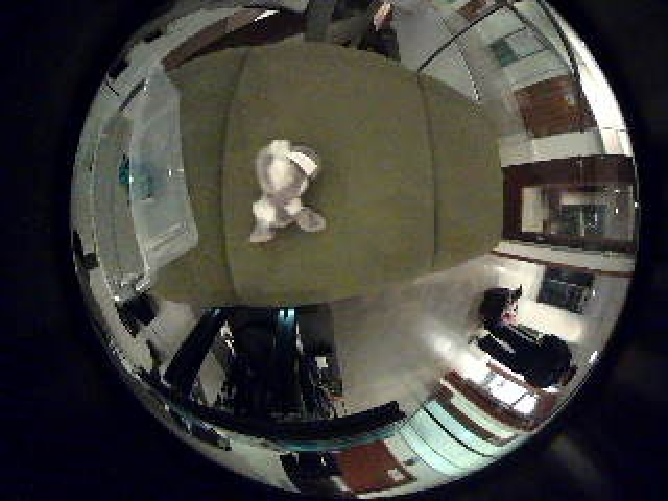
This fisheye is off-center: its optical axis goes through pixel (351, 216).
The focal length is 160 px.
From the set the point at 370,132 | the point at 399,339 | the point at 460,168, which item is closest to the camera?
the point at 370,132

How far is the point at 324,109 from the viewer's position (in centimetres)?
33.0

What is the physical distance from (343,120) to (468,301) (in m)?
1.961

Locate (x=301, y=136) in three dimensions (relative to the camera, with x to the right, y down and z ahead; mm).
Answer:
(-115, -173, 316)

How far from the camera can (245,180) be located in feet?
0.945

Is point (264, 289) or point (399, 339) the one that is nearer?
point (264, 289)

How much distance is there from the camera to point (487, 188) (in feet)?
1.812

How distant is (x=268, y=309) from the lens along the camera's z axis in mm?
408

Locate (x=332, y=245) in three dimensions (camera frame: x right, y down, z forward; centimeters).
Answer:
(-4.7, 7.0, 34.9)

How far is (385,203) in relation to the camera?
0.386 m

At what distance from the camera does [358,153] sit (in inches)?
14.17

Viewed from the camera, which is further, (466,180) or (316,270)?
(466,180)

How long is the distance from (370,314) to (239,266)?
0.920 metres

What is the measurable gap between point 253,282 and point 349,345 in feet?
3.217

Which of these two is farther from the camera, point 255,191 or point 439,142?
point 439,142

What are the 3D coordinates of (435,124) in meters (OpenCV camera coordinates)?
(0.273, -0.301, 0.440)

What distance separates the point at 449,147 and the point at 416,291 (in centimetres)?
100.5

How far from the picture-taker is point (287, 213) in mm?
256

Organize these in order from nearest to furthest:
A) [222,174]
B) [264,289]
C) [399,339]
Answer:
[222,174], [264,289], [399,339]

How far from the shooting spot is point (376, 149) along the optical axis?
14.77 inches

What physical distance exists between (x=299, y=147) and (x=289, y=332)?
42.4 centimetres

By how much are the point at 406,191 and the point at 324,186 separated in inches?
8.48

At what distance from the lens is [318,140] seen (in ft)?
1.075
